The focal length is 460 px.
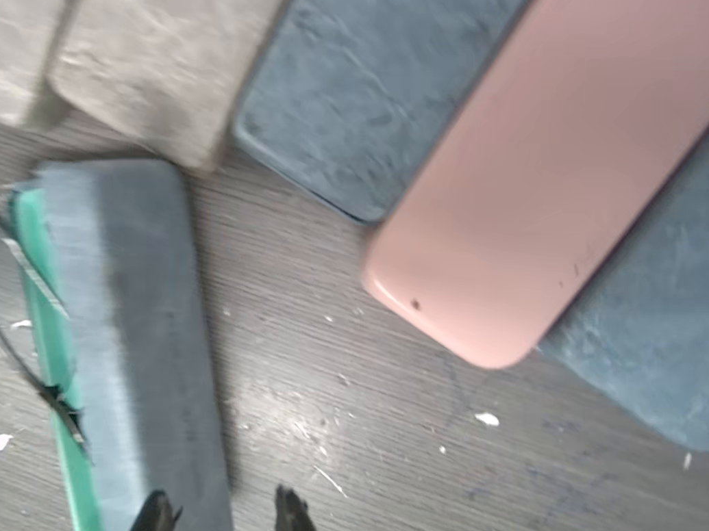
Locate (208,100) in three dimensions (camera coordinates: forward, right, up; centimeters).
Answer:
(15.0, -5.0, 5.3)

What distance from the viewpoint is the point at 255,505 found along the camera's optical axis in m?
0.22

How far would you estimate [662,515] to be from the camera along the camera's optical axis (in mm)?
235

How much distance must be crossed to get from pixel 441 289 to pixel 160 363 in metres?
0.10

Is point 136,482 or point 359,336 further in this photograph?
point 359,336

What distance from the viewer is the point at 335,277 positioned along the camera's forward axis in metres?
0.20

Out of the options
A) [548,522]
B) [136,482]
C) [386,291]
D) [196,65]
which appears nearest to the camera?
[136,482]

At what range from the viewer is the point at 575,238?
6.97 inches

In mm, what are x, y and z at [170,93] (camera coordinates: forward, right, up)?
(148, -63, 56)

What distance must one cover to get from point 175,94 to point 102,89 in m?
0.03

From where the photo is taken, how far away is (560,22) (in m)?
0.16

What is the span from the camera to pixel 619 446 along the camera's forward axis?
0.23 m

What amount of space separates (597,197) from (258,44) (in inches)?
4.76

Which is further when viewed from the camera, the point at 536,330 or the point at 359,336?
the point at 359,336

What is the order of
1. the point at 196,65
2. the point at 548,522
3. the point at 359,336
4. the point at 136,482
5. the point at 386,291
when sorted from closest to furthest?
1. the point at 136,482
2. the point at 196,65
3. the point at 386,291
4. the point at 359,336
5. the point at 548,522

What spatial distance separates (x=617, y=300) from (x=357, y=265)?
8.7 cm

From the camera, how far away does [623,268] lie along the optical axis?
180 mm

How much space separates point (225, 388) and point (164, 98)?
0.12 meters

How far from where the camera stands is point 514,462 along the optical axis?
0.23 m

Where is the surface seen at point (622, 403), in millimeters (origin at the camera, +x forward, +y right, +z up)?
(189, 87, -44)

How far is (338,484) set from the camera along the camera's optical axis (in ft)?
0.72

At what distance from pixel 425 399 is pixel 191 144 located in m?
0.14

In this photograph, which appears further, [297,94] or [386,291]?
[386,291]
